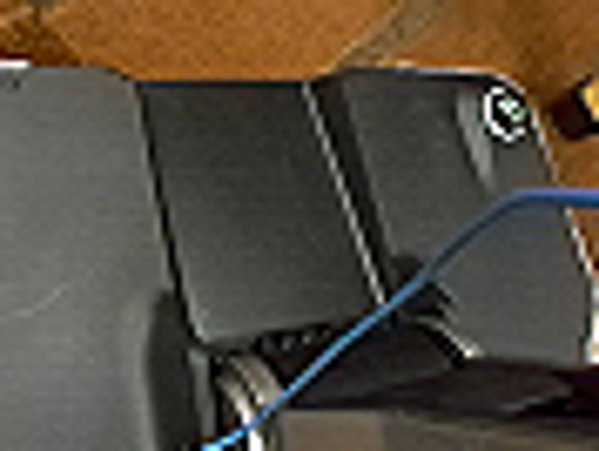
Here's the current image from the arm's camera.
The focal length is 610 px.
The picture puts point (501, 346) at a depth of 0.56 m.
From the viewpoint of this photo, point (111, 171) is 0.45 m away.
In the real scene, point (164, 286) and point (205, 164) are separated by 0.13 m, point to point.
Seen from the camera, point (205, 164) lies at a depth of 0.52 m.
